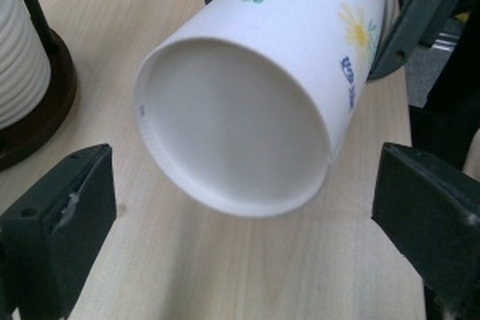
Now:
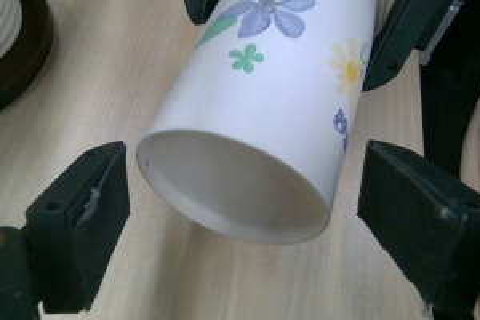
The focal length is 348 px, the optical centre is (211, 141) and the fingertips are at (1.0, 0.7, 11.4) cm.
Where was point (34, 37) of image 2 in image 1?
[60, 93]
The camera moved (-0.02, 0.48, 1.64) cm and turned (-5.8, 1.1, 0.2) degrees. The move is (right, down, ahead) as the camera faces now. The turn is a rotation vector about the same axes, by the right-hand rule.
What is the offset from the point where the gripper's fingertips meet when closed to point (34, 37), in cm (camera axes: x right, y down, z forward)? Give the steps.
Same point in image 1: (60, 93)
Lens distortion: small
Corrected for the turn = (60, 93) rotated by (5.8, -1.1, -0.2) degrees = (49, 56)
Parallax in y = 56 - 37 = 19 px
Pixels from centre = 56 - 141 = -85 px
Depth = (focal length * move down - pixels from centre * move ahead) / parallax = (348 * 0.48 - (-85) * 1.64) / 19 = (167.04 - (-139.4)) / 19 = 306.44 / 19 = 16.1 cm
Right of the camera = (x - centre x) * depth / focal length = (34 - 211) * 16.1 / 348 = -8.2 cm
Down from the camera = (y - centre y) * depth / focal length = (37 - 141) * 16.1 / 348 = -4.8 cm
From the fingertips = (right, down, depth) - fingertips = (-8.2, -4.8, 16.1) - (1.0, 0.7, 11.4) = (-9.2, -5.5, 4.7) cm
Between the fingers? no
